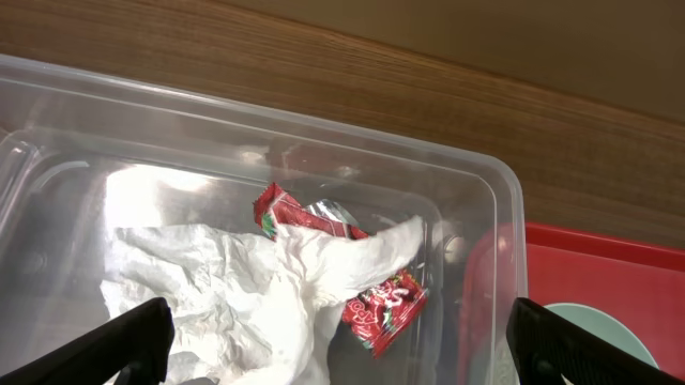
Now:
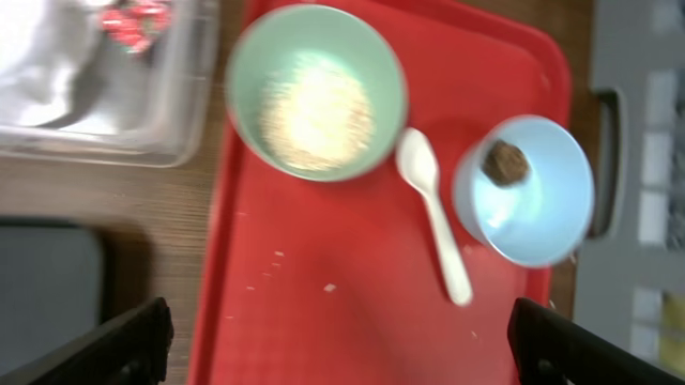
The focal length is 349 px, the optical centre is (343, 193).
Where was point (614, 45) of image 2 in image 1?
out of view
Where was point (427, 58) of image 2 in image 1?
[651, 319]
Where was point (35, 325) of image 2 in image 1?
out of view
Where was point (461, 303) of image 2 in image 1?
out of view
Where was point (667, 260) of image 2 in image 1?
out of view
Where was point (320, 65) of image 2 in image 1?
hidden
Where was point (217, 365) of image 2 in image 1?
out of view
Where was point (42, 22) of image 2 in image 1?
[315, 344]
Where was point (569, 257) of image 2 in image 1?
out of view
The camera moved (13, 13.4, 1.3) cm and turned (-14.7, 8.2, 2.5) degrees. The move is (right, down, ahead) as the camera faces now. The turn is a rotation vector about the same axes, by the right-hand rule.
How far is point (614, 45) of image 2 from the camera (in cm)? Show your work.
Same point in image 1: out of view, so can't triangulate
Depth by eye ≈ 33.8 cm
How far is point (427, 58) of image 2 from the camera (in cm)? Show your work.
Same point in image 1: (651, 319)
Lens distortion: small
Corrected for the turn = (651, 319) rotated by (14.7, -8.2, -2.5) degrees = (562, 206)
Parallax in y = 206 - 58 = 148 px
Pixels from centre = 206 - 193 = 13 px
Depth = (focal length · move down - pixels from centre · move ahead) / parallax = (349 · 13.4 - 13 · 1.3) / 148 = (4676.6 - 16.9) / 148 = 4659.7 / 148 = 31.5 cm
